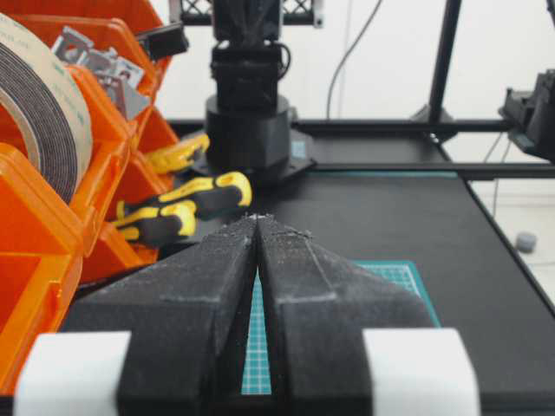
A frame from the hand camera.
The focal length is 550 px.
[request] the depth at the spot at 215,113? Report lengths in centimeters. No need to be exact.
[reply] ~71 cm
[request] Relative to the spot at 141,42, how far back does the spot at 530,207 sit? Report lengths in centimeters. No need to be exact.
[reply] ~161 cm
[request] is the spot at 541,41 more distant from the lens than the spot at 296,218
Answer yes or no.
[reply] Yes
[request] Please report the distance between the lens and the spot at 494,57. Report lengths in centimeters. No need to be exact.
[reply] ~178 cm
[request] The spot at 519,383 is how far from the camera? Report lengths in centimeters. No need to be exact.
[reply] ~46 cm
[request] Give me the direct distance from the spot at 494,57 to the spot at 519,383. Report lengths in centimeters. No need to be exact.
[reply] ~155 cm
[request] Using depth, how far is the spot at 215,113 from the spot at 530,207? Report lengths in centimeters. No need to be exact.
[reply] ~167 cm
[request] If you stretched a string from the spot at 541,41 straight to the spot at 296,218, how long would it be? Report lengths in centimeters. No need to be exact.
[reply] ~148 cm
